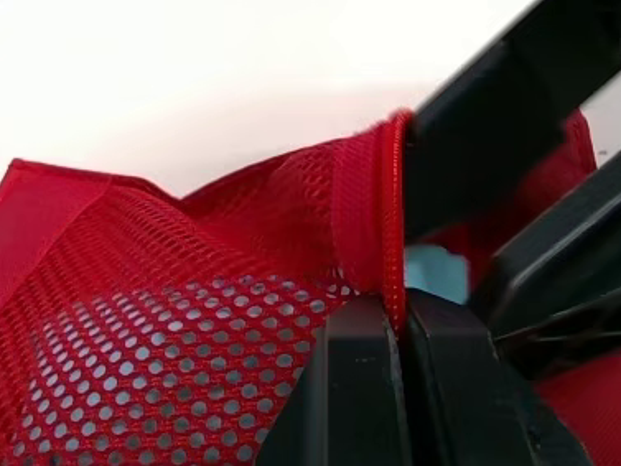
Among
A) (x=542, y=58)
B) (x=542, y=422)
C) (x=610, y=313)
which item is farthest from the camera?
(x=542, y=58)

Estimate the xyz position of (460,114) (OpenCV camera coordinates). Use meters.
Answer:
(0.032, -0.025, 0.137)

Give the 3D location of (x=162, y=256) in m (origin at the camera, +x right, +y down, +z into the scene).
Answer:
(-0.034, 0.006, 0.150)

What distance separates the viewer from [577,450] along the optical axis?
0.200 ft

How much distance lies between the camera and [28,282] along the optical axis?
6.63 inches

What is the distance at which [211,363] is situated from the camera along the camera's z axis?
0.114 meters

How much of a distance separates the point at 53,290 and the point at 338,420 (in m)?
0.116

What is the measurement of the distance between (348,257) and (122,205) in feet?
0.326

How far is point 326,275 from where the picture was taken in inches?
4.52

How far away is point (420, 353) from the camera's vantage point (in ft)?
0.237

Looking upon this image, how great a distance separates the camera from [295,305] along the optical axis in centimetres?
11.5

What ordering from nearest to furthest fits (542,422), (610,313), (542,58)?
(542,422), (610,313), (542,58)

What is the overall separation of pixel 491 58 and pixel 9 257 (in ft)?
0.463

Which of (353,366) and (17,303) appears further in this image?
(17,303)

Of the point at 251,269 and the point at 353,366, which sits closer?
the point at 353,366

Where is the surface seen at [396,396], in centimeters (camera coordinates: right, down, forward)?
(0.9, 1.7, 6.5)

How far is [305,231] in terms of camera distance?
0.130 meters

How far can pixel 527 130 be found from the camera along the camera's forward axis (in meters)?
0.140

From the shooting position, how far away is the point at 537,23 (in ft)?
0.434

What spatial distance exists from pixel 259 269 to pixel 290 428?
67 millimetres

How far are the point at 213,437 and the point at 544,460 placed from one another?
0.060 meters

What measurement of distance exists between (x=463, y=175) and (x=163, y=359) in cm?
7.4

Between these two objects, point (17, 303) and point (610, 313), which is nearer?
point (610, 313)
